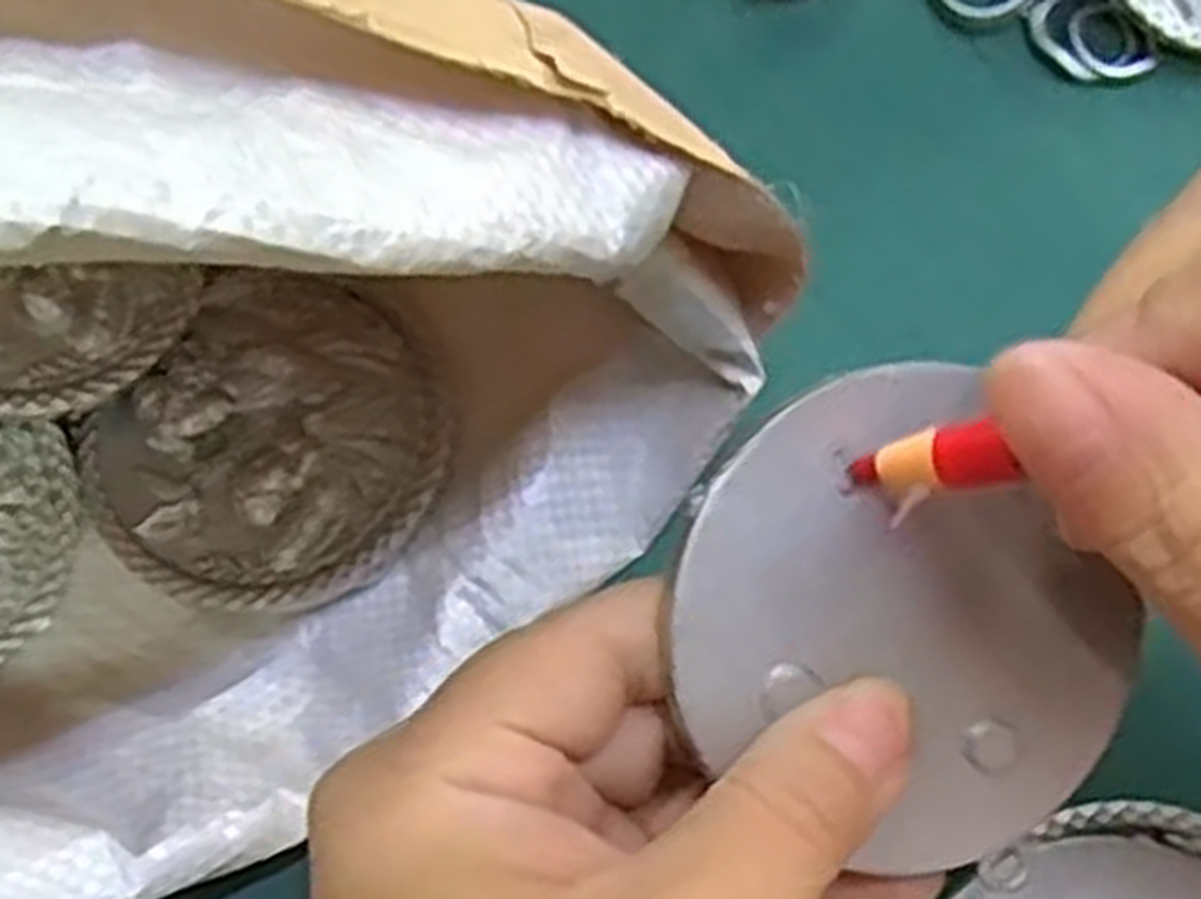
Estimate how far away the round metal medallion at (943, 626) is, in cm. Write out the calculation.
Opposite edges: (904, 361), (904, 875)
Real span ~ 7.6 cm
Span in pixels = 875 - 361 = 514 px
Focal length ~ 1420 px
Depth = focal length * real span / span in pixels = 1420 * 7.6 / 514 = 21.0 cm
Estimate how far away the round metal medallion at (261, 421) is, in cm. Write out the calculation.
Opposite edges: (72, 436), (452, 436)
Real span ~ 7.5 cm
Span in pixels = 452 - 72 = 380 px
Depth = focal length * real span / span in pixels = 1420 * 7.5 / 380 = 28.0 cm
